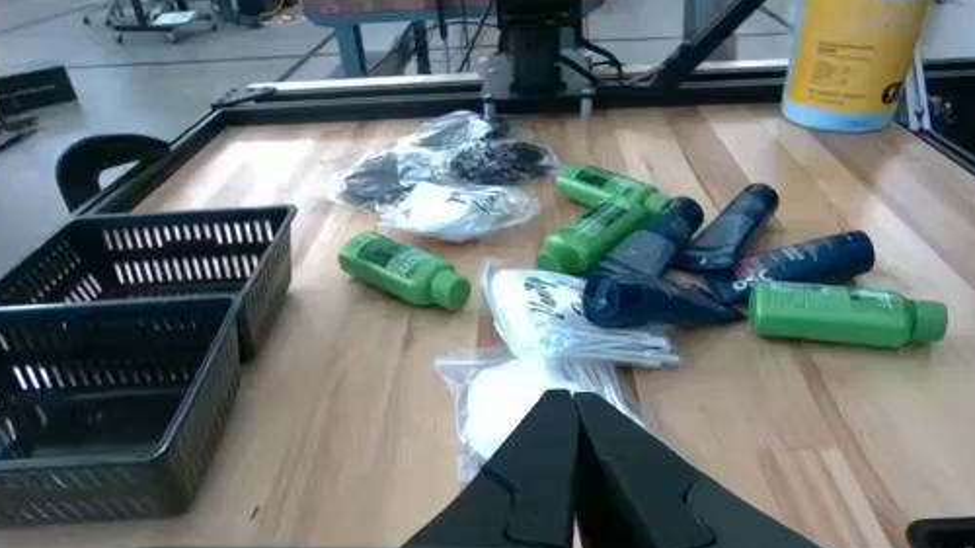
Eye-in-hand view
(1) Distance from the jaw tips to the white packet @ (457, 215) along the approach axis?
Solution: 38 cm.
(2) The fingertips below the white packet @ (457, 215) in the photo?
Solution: Yes.
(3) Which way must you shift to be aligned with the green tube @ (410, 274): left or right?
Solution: Left.
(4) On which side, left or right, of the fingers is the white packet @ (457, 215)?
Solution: Left.
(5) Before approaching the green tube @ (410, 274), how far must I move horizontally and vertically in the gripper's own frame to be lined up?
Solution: 8 cm to the left, 6 cm down.
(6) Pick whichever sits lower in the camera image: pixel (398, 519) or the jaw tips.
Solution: Pixel (398, 519).
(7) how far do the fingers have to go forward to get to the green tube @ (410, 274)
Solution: 30 cm.
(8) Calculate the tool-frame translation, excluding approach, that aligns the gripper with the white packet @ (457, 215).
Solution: 5 cm to the left, 3 cm down.
